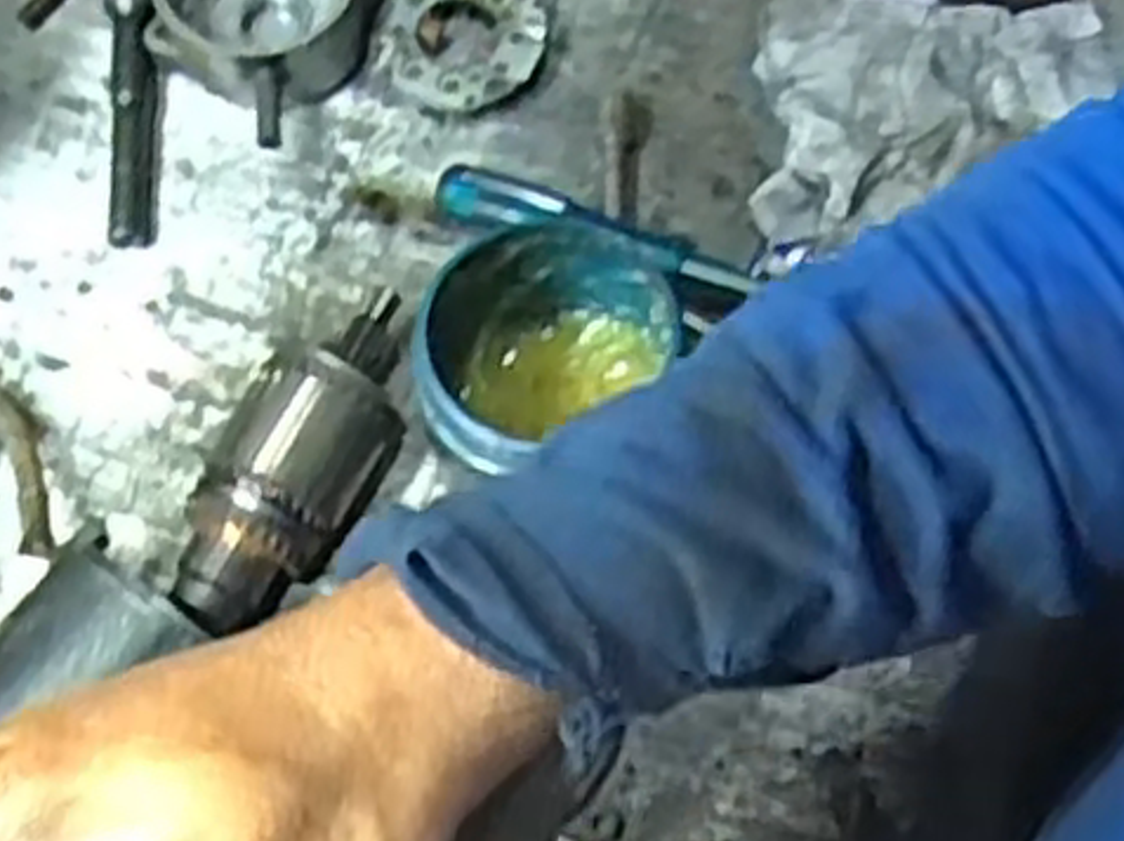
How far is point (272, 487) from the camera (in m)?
0.546
